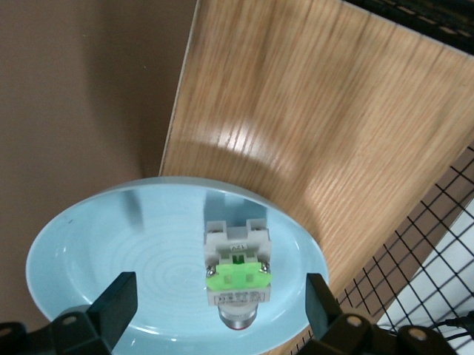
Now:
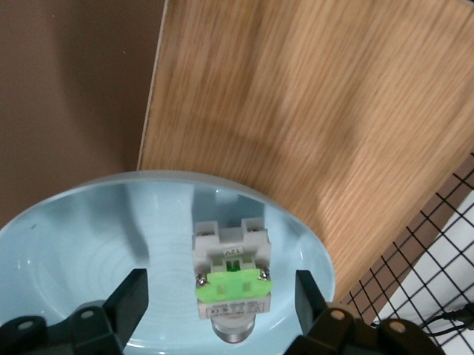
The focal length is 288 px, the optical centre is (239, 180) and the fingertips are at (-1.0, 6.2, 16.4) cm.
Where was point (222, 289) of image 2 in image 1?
[228, 279]
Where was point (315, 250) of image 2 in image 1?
[311, 248]
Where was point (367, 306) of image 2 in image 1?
[359, 303]
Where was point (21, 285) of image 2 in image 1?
[56, 272]
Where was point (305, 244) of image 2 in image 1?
[302, 243]
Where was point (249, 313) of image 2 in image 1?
[251, 302]
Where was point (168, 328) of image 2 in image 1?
[180, 316]
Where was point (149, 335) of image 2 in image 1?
[162, 322]
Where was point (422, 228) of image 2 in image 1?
[408, 232]
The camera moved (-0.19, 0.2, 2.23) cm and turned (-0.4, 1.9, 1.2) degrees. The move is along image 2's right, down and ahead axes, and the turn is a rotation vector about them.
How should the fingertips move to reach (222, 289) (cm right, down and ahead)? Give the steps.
In image 1: (228, 279)
Lens distortion: small
Without the rotation = (228, 279) rotated by (0.4, -1.9, -1.2) degrees = (221, 277)
Shift in y = 277 − 289 = -12 px
Pixels from centre = 277 − 180 = 97 px
Depth = (focal length × move down − pixels from centre × move ahead) ÷ shift = (288 × 0.2 − 97 × 2.23) ÷ (-12) = (57.6 − 216.31) ÷ (-12) = -158.71 ÷ (-12) = 13.2 cm
Right of the camera = (x − centre x) × depth ÷ focal length = (222 − 239) × 13.2 ÷ 288 = -0.8 cm
Down from the camera = (y − centre y) × depth ÷ focal length = (289 − 180) × 13.2 ÷ 288 = 5.0 cm
From the fingertips = (right, down, depth) − fingertips = (-0.8, 5.0, 13.2) − (-1.0, 6.2, 16.4) = (0.2, -1.2, -3.2) cm
Between the fingers? maybe
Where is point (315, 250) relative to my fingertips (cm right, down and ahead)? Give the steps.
In image 1: (311, 248)
Lens distortion: small
Without the rotation = (311, 248) rotated by (0.4, -1.9, -1.2) degrees = (302, 244)
Shift in x = 302 − 315 = -13 px
Pixels from centre = 302 − 239 = 63 px
Depth = (focal length × move right − pixels from centre × move ahead) ÷ shift = (288 × (-0.19) − 63 × 2.23) ÷ (-13) = (-54.72 − 140.49) ÷ (-13) = -195.21 ÷ (-13) = 15.0 cm
Right of the camera = (x − centre x) × depth ÷ focal length = (315 − 239) × 15.0 ÷ 288 = 4.0 cm
Down from the camera = (y − centre y) × depth ÷ focal length = (250 − 180) × 15.0 ÷ 288 = 3.6 cm
From the fingertips = (right, down, depth) − fingertips = (4.0, 3.6, 15.0) − (-1.0, 6.2, 16.4) = (5.0, -2.6, -1.4) cm
Between the fingers? no
